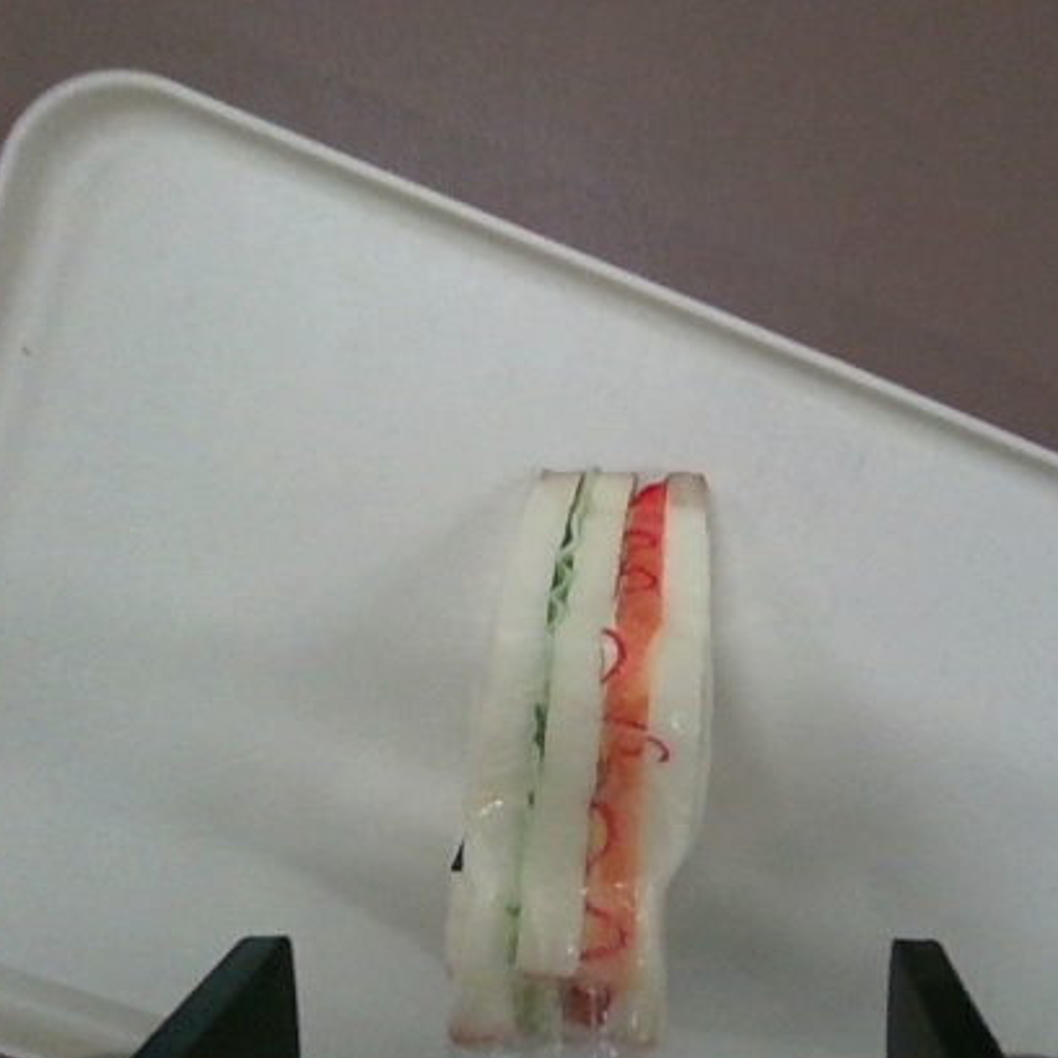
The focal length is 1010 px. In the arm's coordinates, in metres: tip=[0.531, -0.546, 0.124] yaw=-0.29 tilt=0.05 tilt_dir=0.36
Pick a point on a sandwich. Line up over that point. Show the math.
Sandwich: at (589, 771)
Going straight down, the gripper lands at: (607, 857)
Offset right in the image ≈ -0.003 m
Offset up in the image ≈ 0.017 m
Image right, in the arm's axes = (cos(yaw), sin(yaw)) = (cos(-0.29), sin(-0.29)) = (0.958, -0.286)
Image up, in the arm's axes = (-sin(yaw), cos(yaw)) = (0.286, 0.958)
Move = offset right × image right + offset up × image up = -0.003 × (0.958, -0.286) + 0.017 × (0.286, 0.958) = (0.002, 0.017) m
Target = tip + move = (0.531, -0.546) + (0.002, 0.017) = (0.533, -0.529) m
Length of the move = √(0.002² + 0.017²) = 0.017 m
Lined up already (within 0.02 m)? 0.017 < 0.02, so yes
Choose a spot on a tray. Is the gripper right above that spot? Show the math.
Tray: at (229, 512)
Going straight down, the gripper lands at: (607, 857)
Offset right in the image ≈ -0.101 m
Offset up in the image ≈ 0.070 m
Image right, in the arm's axes = (cos(yaw), sin(yaw)) = (cos(-0.29), sin(-0.29)) = (0.958, -0.286)
Image up, in the arm's axes = (-sin(yaw), cos(yaw)) = (0.286, 0.958)
Move = offset right × image right + offset up × image up = -0.101 × (0.958, -0.286) + 0.070 × (0.286, 0.958) = (-0.077, 0.096) m
Target = tip + move = (0.531, -0.546) + (-0.077, 0.096) = (0.454, -0.450) m
Length of the move = √((-0.077)² + 0.096²) = 0.123 m
Lined up (within 0.02 m)? 0.123 ≥ 0.02, so no
